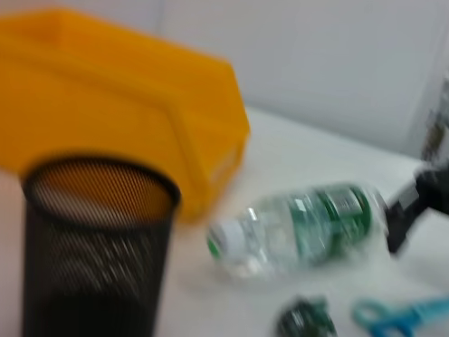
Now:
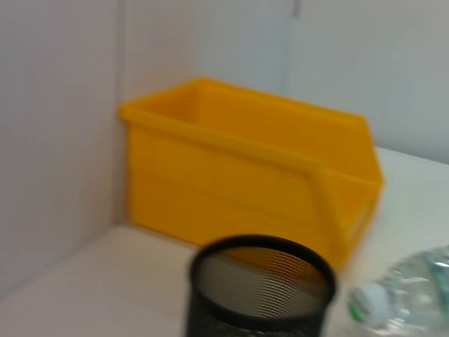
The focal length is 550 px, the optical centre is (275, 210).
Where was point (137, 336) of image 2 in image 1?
out of view
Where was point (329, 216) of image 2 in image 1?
[190, 152]
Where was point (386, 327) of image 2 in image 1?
[244, 264]
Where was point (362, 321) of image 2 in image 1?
[220, 256]
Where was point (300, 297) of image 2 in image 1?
[149, 219]
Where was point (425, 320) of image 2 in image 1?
[280, 257]
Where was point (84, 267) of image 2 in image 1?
out of view
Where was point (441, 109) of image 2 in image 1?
[313, 76]
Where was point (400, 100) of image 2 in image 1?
[275, 65]
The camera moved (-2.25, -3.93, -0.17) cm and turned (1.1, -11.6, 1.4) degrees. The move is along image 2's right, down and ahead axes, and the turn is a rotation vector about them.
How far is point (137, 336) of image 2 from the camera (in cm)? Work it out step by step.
Match in image 1: out of view, so can't triangulate
Depth by eye ≈ 38.9 cm
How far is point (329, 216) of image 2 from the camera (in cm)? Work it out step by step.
Match in image 1: (190, 152)
Lens distortion: small
Without the rotation = (190, 152) rotated by (-1.1, 11.6, -1.4) degrees = (301, 164)
Shift in y = 164 - 216 = -52 px
Pixels from centre = 164 - 210 = -46 px
Depth = (focal length * move down - pixels from centre * move ahead) / shift = (550 * (-3.93) - (-46) * (-0.17)) / (-52) = (-2161.5 - 7.82) / (-52) = -2169.32 / (-52) = 41.7 cm
